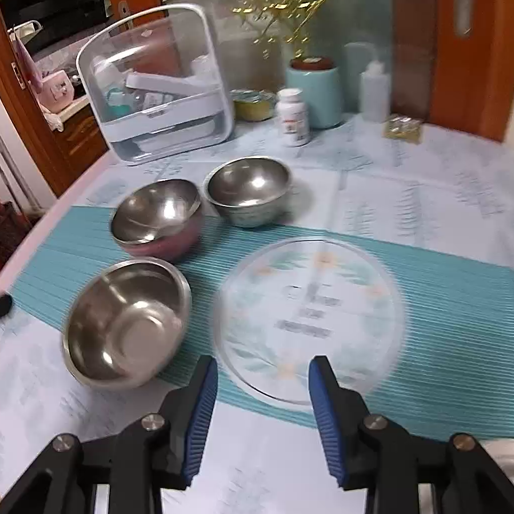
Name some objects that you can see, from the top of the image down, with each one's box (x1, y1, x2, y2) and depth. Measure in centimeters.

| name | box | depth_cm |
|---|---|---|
| clear plastic storage box | [77, 4, 234, 165] | 42.0 |
| white squeeze bottle | [359, 59, 391, 123] | 48.5 |
| white squeeze bottle | [276, 88, 310, 146] | 45.0 |
| stainless steel bowl | [204, 156, 292, 228] | 39.4 |
| stainless steel bowl | [111, 179, 201, 247] | 37.8 |
| round floral placemat | [213, 237, 406, 411] | 32.0 |
| stainless steel bowl | [63, 258, 191, 389] | 32.7 |

